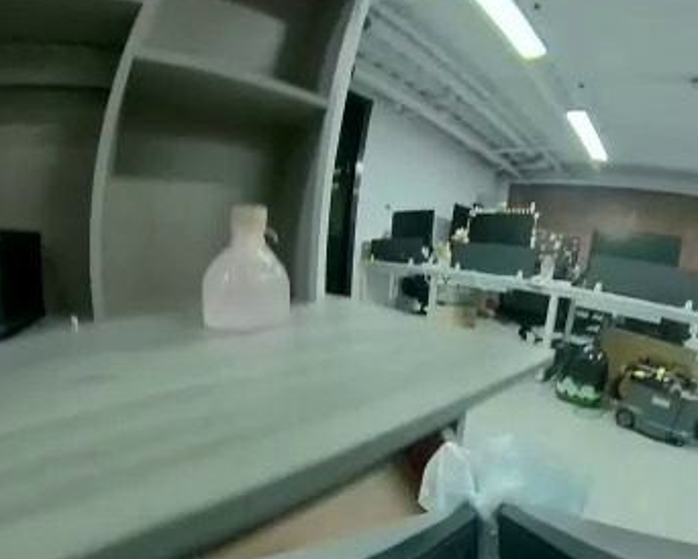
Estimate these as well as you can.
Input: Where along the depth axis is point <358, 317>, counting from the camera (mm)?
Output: About 348 mm.
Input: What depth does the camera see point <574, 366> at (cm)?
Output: About 144.3 cm.
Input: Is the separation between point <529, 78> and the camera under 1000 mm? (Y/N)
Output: N.
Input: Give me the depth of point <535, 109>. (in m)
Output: About 3.069 m.
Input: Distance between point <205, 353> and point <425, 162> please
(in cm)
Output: About 426.0 cm.
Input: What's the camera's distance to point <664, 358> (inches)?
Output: About 45.4 in.
